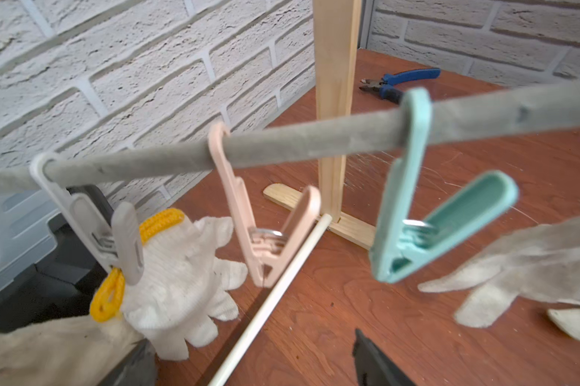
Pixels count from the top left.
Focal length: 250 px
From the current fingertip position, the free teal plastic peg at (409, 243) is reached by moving 2.3 in right, 1.3 in up and 0.7 in forward.
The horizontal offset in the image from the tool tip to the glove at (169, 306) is 2.6 in left.
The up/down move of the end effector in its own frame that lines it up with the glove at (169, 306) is 2.3 in down.
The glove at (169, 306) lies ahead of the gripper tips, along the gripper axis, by 2.9 in.
